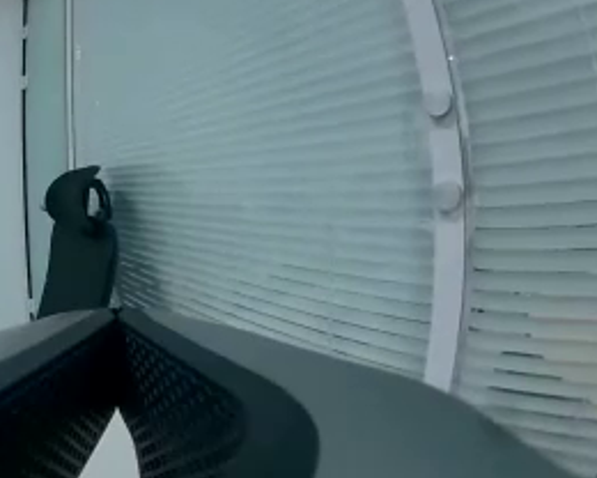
**Question:** whether point x=95, y=251 is farther from the viewer than point x=322, y=155
Answer yes or no.
**Answer:** Yes.

**Question:** Does point x=3, y=44 or point x=189, y=224 sit farther from the camera?
**Answer:** point x=3, y=44

